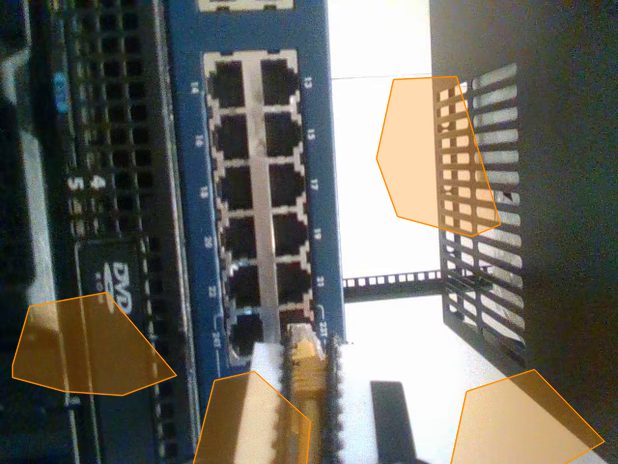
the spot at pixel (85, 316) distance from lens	0.155m.
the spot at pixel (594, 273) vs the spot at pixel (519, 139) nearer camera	The spot at pixel (594, 273).
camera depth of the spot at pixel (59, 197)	0.150m.
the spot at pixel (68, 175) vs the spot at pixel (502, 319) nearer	The spot at pixel (68, 175).
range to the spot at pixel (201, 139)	0.163m.
